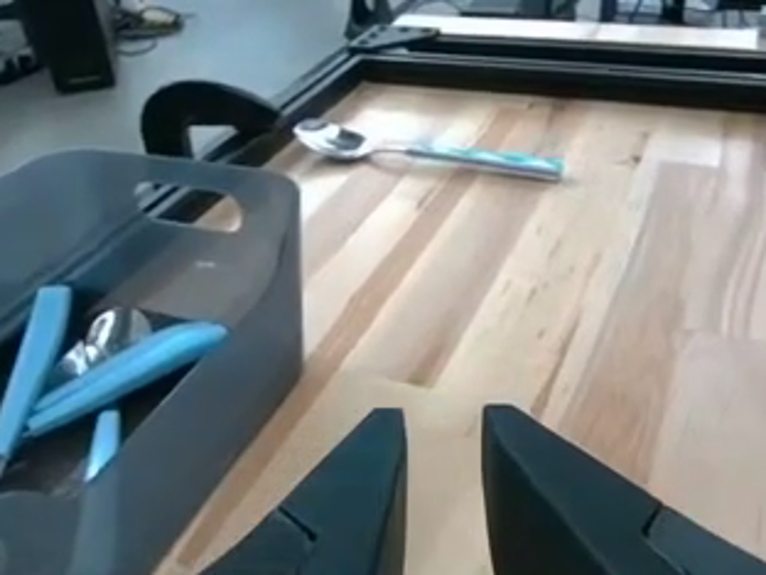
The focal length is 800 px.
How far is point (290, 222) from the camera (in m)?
0.308
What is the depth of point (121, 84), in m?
3.347
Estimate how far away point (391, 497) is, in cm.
7.7
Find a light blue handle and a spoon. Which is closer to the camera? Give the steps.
Light blue handle: at (173, 347), depth ~ 33.4 cm
Spoon: at (332, 141), depth ~ 52.9 cm
Depths: 33.4 < 52.9
Closer: light blue handle
